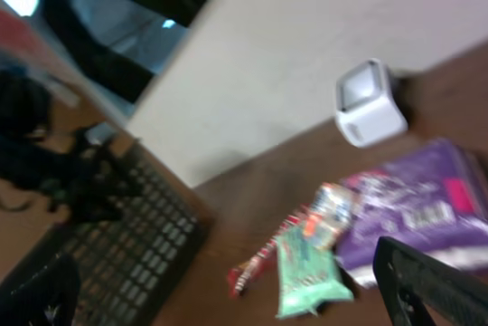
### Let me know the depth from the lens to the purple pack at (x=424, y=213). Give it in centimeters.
Depth: 24.5 cm.

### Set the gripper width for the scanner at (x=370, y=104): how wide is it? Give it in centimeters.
Around 8.9 cm across.

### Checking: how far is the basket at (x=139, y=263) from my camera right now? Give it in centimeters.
Depth: 60.7 cm.

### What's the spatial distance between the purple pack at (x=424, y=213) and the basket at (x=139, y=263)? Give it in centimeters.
That's roughly 52.2 cm.

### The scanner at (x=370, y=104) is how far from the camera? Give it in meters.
Approximately 0.441 m.

